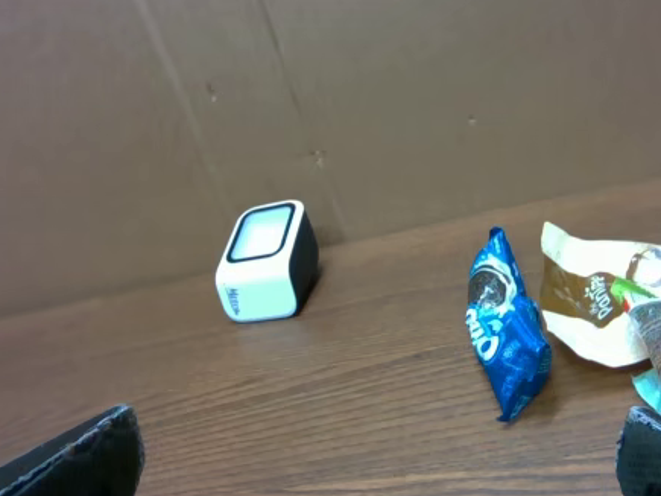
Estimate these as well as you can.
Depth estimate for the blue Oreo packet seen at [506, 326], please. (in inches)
13.1

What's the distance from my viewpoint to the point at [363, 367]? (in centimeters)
41.5

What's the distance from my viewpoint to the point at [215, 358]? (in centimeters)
50.9

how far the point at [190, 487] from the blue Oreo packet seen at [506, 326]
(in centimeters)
25.2

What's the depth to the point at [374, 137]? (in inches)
23.6

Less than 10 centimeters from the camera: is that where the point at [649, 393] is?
No.

